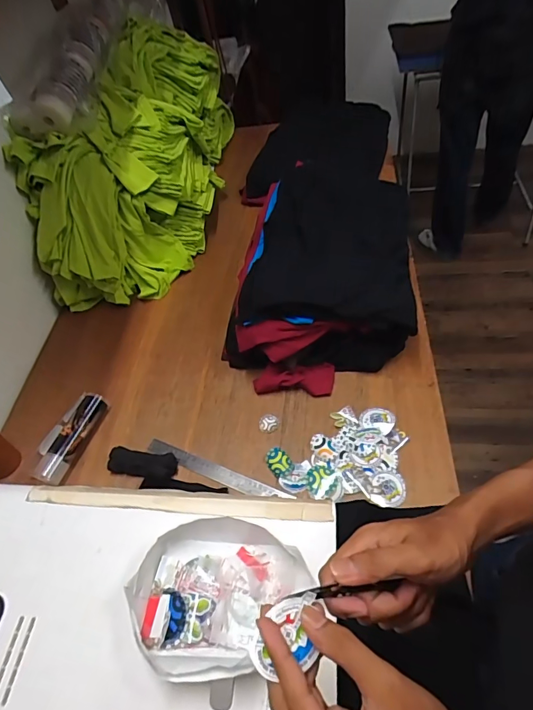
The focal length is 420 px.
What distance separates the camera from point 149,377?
0.948 m

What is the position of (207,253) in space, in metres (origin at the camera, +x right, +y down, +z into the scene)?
(-0.160, -0.276, 1.162)

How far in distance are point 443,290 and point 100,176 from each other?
1.602 meters

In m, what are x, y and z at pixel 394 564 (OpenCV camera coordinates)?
(0.094, 0.154, 0.307)

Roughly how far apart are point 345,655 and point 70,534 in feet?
1.432

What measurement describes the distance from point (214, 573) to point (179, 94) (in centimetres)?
124.2

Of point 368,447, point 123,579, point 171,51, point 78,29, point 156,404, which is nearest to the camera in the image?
point 123,579

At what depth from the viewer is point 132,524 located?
0.566 meters

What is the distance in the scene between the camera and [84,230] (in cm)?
96.2

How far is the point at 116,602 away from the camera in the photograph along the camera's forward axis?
510 millimetres

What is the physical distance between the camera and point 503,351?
1776 mm

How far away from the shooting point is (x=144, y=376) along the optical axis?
95.1 cm

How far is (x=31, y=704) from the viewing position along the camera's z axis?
0.465 metres

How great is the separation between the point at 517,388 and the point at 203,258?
1.335m

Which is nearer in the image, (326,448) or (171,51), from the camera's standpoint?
(326,448)

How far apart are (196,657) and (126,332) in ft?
2.455

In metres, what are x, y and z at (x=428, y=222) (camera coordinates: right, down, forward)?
(0.901, -0.736, 2.346)

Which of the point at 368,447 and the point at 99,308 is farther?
the point at 99,308

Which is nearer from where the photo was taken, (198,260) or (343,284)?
(343,284)

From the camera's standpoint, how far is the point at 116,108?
38.55 inches

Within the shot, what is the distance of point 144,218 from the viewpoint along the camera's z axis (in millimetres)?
1018

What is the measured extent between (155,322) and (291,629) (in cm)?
83.3

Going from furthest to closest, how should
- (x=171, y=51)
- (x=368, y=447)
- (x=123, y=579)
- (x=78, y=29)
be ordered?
(x=171, y=51) > (x=78, y=29) > (x=368, y=447) > (x=123, y=579)
